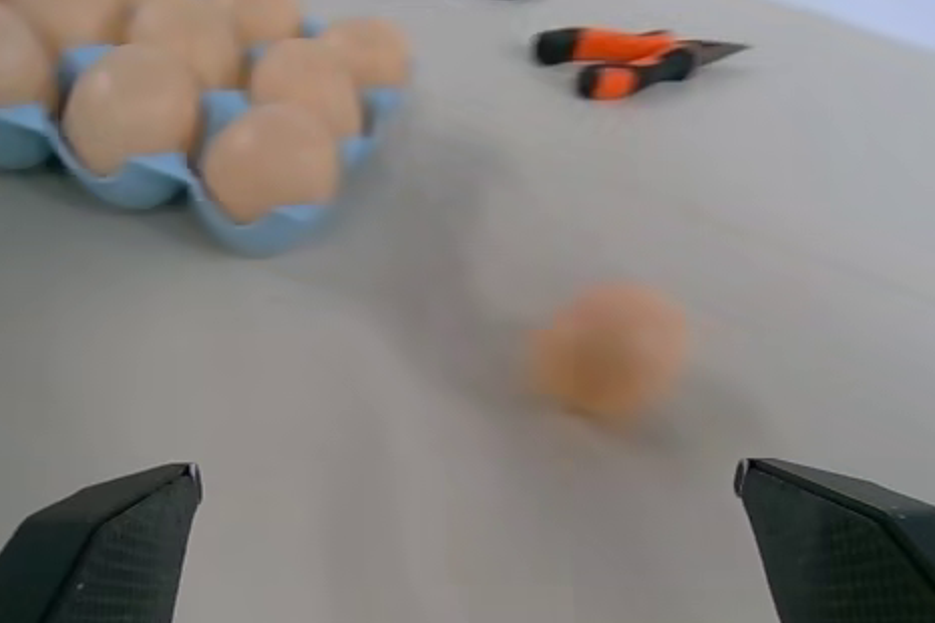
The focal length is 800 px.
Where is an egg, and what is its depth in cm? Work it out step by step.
Position in the image: (133, 103)
Edges: (62, 125), (200, 87)
Size in pixels = √((200 - 62)² + (125 - 87)²) = 143 px
Physical size ≈ 5.0 cm
Depth = focal length · physical size / size in pixels = 800 · 5.0 / 143 = 28.0 cm
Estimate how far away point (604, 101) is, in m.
0.462
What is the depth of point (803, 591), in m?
0.088
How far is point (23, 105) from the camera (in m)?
0.280
